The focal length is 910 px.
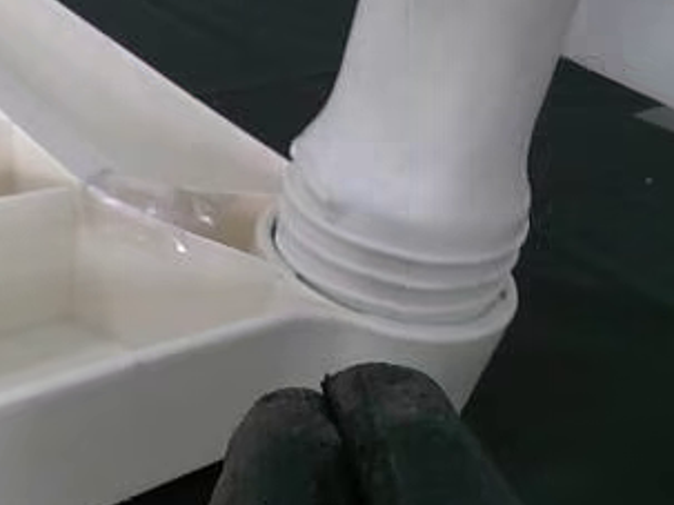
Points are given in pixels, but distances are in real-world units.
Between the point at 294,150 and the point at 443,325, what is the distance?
4.9 cm

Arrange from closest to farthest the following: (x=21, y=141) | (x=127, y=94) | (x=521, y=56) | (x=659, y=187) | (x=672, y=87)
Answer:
(x=521, y=56)
(x=21, y=141)
(x=127, y=94)
(x=659, y=187)
(x=672, y=87)

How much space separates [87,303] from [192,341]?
6.0cm

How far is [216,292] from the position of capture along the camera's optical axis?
7.50 inches

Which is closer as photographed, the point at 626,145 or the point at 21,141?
the point at 21,141

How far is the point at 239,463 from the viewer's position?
0.078 m

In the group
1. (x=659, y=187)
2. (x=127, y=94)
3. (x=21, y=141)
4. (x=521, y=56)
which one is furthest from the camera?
(x=659, y=187)

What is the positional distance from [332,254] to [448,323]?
0.028 m

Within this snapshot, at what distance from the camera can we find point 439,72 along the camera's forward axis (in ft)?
0.562

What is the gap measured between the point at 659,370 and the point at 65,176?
0.180m

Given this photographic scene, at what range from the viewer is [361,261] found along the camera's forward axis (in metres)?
0.182

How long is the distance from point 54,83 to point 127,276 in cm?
13.5

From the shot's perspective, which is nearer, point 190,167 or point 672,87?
point 190,167

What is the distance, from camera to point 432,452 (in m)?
0.075

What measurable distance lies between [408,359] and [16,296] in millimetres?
89

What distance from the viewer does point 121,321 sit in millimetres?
207

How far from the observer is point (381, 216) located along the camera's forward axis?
178 mm

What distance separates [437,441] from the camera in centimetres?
7.7

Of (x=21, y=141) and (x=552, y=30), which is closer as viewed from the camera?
(x=552, y=30)

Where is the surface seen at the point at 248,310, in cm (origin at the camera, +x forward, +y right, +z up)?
(18.9, -1.8, -1.2)

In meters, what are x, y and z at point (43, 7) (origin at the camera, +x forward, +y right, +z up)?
(0.308, -0.099, 0.082)

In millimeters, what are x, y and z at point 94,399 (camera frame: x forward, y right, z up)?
(149, -40, -25)

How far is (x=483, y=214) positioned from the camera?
0.181 metres
